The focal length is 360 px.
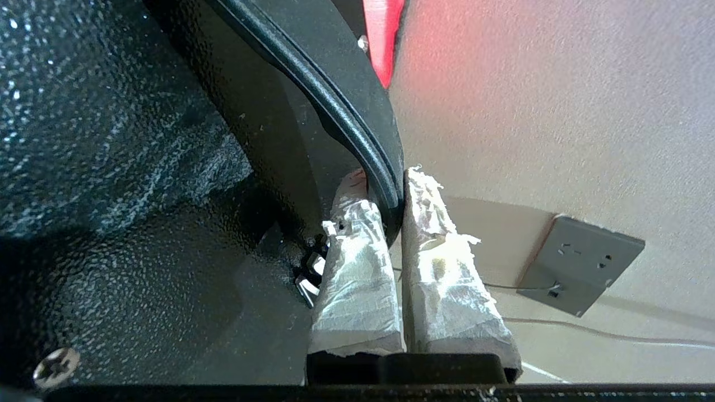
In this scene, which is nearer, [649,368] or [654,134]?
[654,134]

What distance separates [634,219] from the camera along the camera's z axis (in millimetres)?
377

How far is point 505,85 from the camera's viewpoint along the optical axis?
35.4cm

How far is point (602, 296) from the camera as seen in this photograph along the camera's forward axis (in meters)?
0.47

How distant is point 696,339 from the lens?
0.44 meters

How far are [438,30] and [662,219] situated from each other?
29.9cm

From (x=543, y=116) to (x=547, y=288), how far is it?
0.899ft

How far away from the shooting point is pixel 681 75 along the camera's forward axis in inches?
10.99

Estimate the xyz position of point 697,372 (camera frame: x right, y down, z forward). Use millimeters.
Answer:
(466, 235, 481)

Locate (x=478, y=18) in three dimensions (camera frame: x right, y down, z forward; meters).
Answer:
(0.109, -0.165, 0.322)

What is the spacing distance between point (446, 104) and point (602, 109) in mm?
146

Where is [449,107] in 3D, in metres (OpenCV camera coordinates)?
(0.101, -0.103, 0.395)

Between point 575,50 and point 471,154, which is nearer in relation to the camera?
point 575,50

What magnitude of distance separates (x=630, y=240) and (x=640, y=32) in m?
0.23

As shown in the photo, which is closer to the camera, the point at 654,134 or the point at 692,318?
the point at 654,134

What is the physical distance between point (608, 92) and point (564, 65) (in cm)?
4.5

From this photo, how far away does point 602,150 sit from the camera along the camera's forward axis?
0.35 m

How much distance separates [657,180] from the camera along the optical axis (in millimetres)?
340

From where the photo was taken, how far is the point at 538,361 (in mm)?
658

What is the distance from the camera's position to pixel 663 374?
51.7 centimetres

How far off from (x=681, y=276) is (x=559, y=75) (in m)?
0.28
